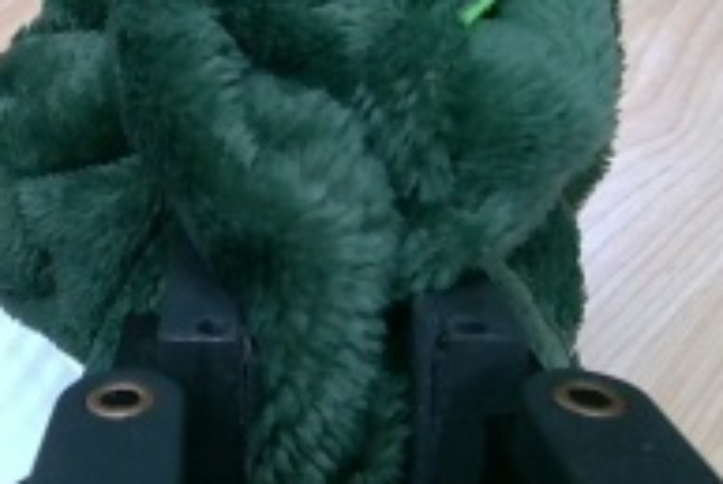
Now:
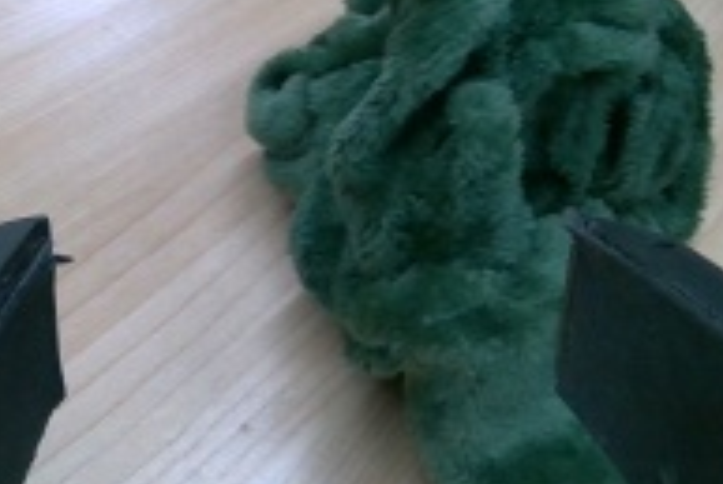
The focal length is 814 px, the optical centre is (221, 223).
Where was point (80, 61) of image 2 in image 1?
hidden
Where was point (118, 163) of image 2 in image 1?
hidden
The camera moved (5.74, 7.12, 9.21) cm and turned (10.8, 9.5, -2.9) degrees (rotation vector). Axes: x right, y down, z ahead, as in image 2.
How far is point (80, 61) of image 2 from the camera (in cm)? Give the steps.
Match in image 1: hidden, so can't triangulate
Depth ≈ 27.3 cm
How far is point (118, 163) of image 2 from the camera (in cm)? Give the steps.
Match in image 1: hidden, so can't triangulate
Depth ≈ 24.7 cm
